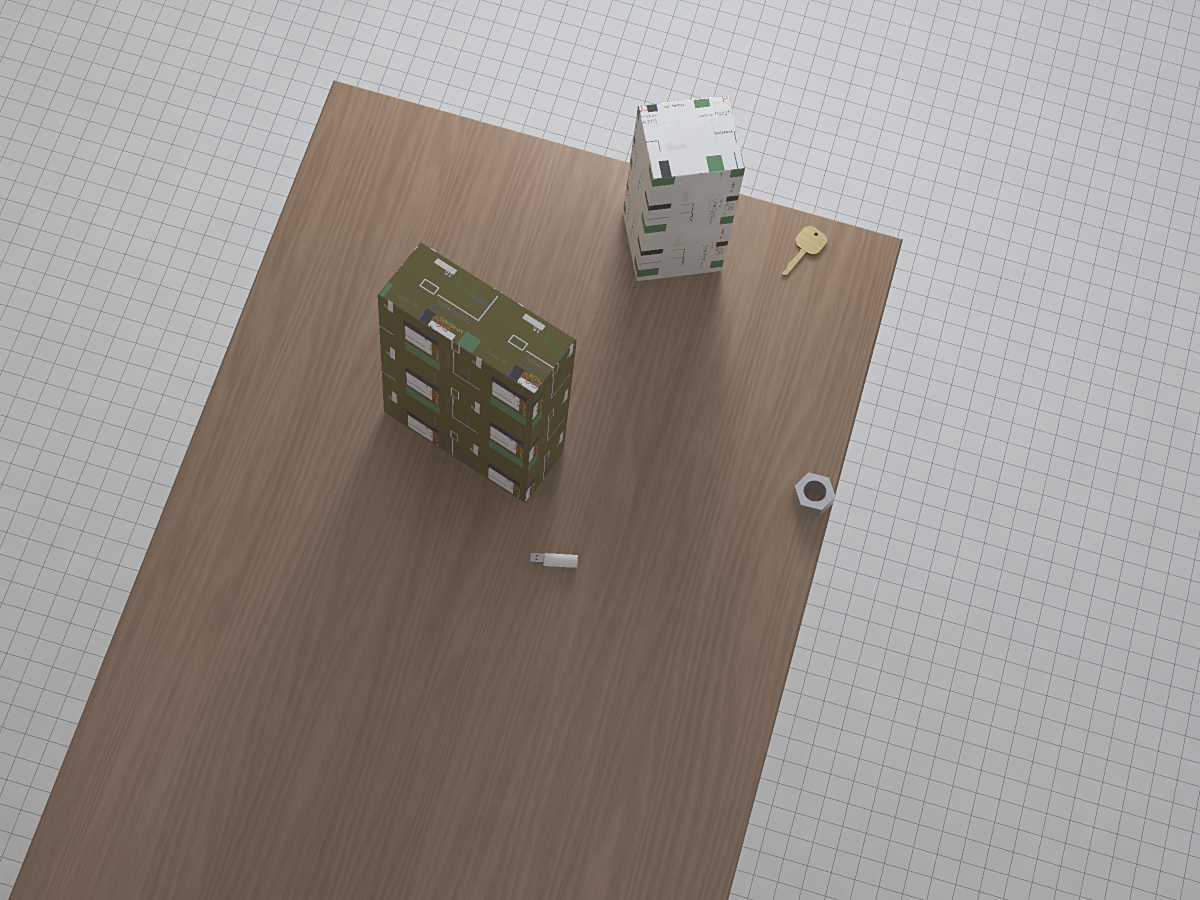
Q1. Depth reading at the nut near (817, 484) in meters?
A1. 2.05 meters.

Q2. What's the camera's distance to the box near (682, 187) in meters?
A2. 1.98 meters.

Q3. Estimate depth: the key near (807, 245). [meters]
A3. 2.15 meters.

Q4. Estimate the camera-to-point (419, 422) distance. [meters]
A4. 2.03 meters.

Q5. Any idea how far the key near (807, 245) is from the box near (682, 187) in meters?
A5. 0.21 meters.

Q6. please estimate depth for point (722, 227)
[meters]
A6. 2.06 meters.

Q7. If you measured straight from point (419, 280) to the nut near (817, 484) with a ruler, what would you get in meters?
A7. 0.42 meters.

